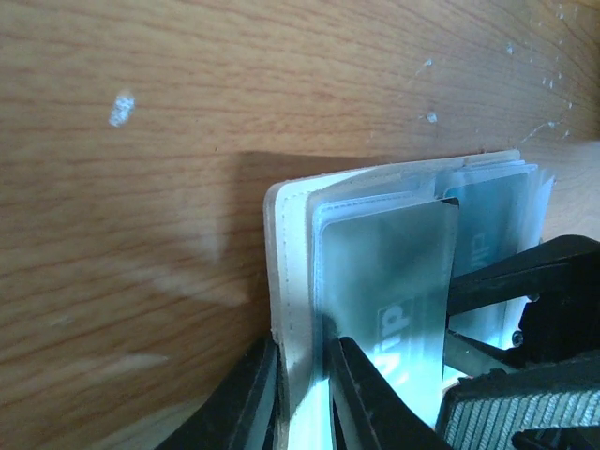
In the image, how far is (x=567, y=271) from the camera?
124mm

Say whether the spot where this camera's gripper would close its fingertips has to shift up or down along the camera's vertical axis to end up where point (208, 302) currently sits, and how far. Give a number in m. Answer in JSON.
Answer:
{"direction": "up", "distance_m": 0.018}

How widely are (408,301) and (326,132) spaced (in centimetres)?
5.6

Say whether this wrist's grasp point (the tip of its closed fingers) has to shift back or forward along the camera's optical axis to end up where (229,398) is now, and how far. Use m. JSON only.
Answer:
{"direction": "back", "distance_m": 0.032}

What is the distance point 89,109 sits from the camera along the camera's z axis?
0.061 metres

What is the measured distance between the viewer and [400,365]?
0.115 meters

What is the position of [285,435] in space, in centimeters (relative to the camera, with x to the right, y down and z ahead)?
(-0.3, 5.5, 9.6)

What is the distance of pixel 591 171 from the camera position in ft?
0.994

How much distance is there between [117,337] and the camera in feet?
0.231

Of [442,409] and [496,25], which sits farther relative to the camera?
[496,25]

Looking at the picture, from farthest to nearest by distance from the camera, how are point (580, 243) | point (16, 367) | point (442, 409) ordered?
point (580, 243)
point (442, 409)
point (16, 367)

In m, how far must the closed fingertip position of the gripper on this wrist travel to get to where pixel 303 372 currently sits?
0.003

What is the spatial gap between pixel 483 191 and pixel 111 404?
14.2 cm

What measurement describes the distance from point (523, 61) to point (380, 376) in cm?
17.4

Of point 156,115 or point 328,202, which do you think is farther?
point 328,202

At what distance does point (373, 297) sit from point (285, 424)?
4.0cm

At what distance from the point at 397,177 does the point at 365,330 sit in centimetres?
4.5

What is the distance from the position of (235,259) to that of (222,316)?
0.014 meters

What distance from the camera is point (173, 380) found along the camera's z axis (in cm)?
8.0

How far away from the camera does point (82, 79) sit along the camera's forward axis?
5.9 centimetres

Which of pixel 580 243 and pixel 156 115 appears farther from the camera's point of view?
pixel 580 243

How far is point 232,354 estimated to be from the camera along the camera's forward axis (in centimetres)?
9.0

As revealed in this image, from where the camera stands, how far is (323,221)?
0.089m

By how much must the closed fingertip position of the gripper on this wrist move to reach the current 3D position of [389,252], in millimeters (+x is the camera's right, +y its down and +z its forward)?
(24, -27, 7)

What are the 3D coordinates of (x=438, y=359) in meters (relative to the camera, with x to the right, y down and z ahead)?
(0.050, 0.047, 0.128)

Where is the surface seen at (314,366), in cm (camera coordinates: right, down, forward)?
(0.5, 3.6, 9.5)

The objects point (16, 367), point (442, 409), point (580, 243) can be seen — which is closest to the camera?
point (16, 367)
